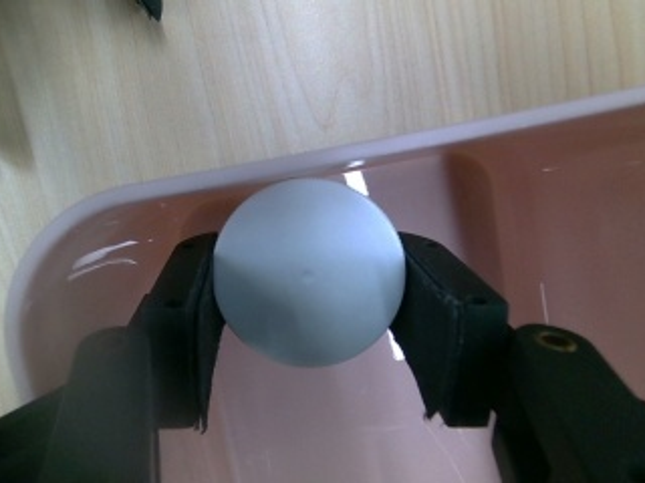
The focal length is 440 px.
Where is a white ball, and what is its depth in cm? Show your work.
Position in the image: (309, 276)
Edge pixels: (214, 272), (404, 272)
Span in the image = 404 - 214 = 190 px
Real span ≈ 3.8 cm
Distance = focal length · real span / span in the image = 440 · 3.8 / 190 = 8.8 cm
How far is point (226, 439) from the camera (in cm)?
21.3
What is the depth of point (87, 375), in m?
0.061
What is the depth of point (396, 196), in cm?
19.8
